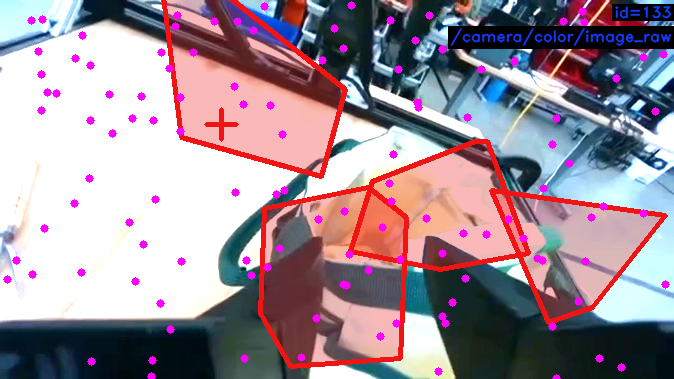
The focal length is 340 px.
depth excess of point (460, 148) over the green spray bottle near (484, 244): 0.47 m.
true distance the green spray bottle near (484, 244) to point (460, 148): 0.50 m.
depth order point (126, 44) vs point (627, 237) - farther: Point (627, 237).
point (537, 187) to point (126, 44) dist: 3.05 m.
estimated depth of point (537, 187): 2.82 m.
